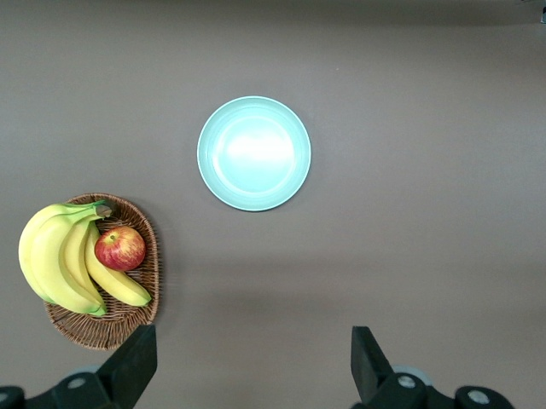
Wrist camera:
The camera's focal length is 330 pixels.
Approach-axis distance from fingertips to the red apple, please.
36.6 centimetres ahead.
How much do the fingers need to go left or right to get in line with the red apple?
24.1 centimetres to the left to line up with the red apple.
